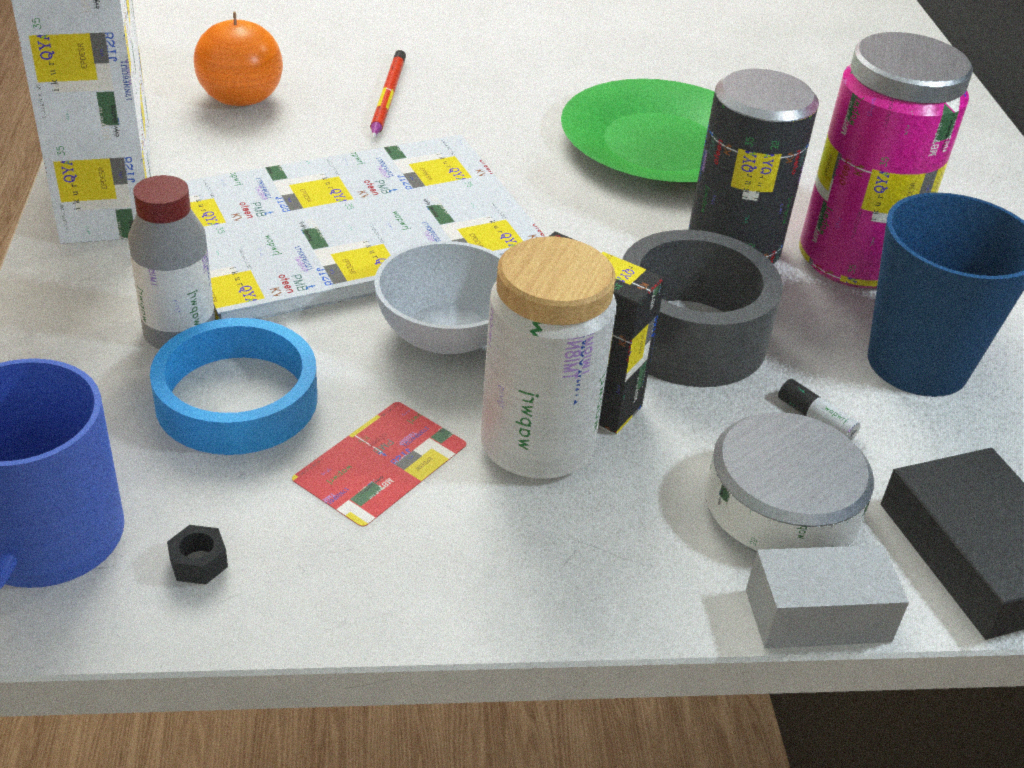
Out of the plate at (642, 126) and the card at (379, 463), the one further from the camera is the plate.
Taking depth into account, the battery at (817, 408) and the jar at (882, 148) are 17.5 cm apart.
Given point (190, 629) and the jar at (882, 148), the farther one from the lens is the jar at (882, 148).
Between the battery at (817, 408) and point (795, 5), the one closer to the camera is the battery at (817, 408).
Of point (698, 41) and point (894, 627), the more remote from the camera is point (698, 41).
